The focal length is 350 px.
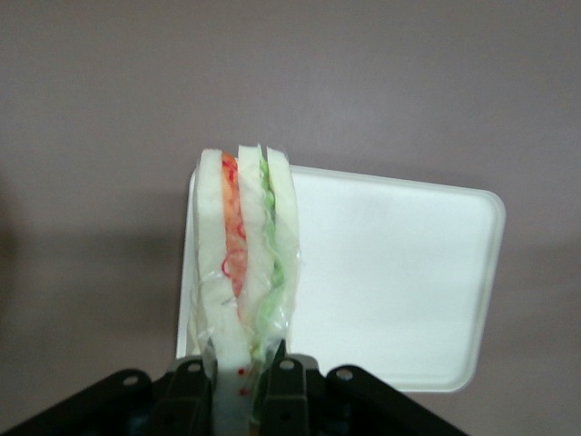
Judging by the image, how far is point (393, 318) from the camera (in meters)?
0.445

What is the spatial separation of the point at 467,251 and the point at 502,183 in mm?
95

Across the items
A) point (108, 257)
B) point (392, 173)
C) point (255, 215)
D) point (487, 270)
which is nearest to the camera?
point (255, 215)

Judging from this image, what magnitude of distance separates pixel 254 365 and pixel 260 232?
5.0 cm

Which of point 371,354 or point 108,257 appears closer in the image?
point 108,257

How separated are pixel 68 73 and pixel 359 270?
14.97 inches

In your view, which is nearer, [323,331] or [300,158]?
[300,158]

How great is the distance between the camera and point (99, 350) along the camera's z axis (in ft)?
1.304

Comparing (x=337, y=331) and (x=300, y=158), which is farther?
(x=337, y=331)

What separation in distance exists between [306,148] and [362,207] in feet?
0.316

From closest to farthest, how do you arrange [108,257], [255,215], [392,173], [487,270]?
[255,215]
[108,257]
[392,173]
[487,270]

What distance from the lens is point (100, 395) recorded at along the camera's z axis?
10.1cm

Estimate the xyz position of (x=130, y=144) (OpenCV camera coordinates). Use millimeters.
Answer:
(-173, -83, 374)

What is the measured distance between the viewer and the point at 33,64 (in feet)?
1.149

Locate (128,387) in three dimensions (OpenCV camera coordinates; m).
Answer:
(-0.049, 0.049, 0.105)

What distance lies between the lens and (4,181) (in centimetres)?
36.0

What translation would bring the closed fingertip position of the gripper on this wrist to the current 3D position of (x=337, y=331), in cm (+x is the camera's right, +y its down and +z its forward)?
(6.7, 8.3, 27.2)

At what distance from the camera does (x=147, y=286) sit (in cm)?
39.6

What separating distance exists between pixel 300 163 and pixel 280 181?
25.1 cm

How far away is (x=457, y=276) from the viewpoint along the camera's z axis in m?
0.451

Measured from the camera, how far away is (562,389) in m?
0.499

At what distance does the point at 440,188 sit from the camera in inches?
17.00

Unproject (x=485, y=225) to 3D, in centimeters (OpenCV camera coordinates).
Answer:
(24.5, 0.4, 44.7)

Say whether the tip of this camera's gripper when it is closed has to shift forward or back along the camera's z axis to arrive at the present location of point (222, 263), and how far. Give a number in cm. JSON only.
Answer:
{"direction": "back", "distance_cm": 2.8}

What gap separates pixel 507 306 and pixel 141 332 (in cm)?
46.8

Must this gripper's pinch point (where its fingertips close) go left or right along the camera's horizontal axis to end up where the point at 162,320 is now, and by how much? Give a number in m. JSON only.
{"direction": "left", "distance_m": 0.137}

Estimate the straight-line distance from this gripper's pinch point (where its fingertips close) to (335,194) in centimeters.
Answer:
27.0
